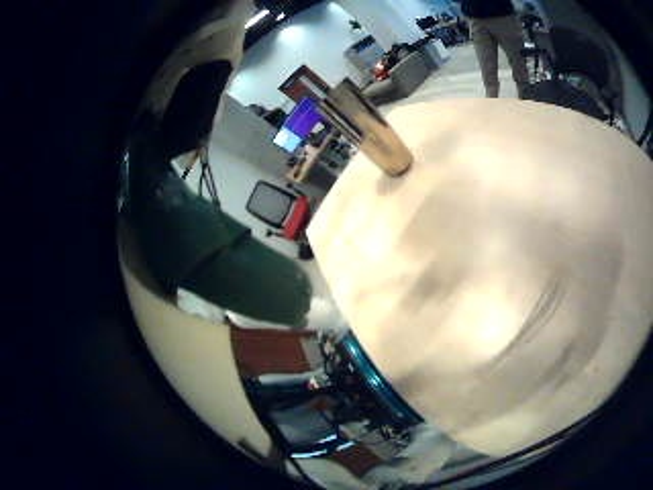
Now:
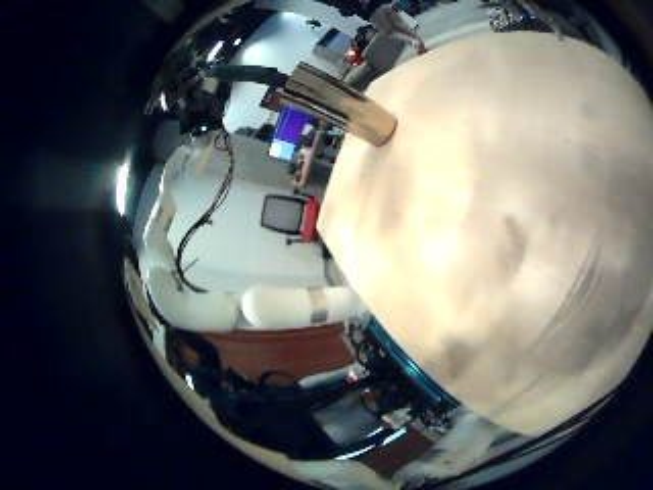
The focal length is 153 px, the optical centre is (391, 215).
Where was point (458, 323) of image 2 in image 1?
[433, 351]
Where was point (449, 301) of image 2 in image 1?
[430, 331]
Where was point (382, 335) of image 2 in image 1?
[355, 351]
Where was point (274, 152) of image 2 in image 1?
[279, 139]
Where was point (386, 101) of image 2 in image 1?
[407, 136]
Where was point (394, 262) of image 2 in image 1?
[384, 288]
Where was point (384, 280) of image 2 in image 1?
[371, 302]
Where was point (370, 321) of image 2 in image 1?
[344, 336]
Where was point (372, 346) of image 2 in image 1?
[340, 358]
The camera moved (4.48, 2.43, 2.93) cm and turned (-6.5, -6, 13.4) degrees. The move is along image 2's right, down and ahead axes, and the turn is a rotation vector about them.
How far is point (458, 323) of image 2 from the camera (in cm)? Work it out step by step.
In image 1: (433, 351)
Lens distortion: too large to triangulate
Estimated depth ≈ 18.1 cm
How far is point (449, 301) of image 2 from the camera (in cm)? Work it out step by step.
In image 1: (430, 331)
Lens distortion: too large to triangulate
Estimated depth ≈ 19.9 cm
